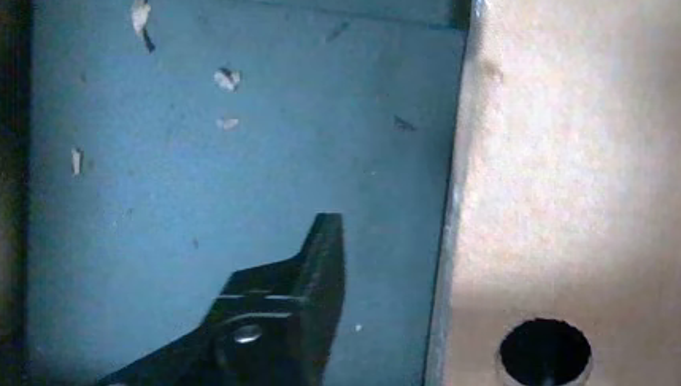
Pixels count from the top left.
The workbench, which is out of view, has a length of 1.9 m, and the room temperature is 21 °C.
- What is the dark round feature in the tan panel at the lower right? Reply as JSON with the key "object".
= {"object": "hole"}
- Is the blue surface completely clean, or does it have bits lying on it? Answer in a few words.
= It has bits on it
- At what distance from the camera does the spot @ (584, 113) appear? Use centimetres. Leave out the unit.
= 11.3
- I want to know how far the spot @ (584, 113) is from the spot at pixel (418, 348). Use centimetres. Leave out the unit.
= 16.2
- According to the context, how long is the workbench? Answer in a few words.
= 1.9 m
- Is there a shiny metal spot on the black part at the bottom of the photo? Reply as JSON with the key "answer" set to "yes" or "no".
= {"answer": "yes"}
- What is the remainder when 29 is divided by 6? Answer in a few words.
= 5
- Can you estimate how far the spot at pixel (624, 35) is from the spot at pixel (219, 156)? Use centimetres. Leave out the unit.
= 16.8
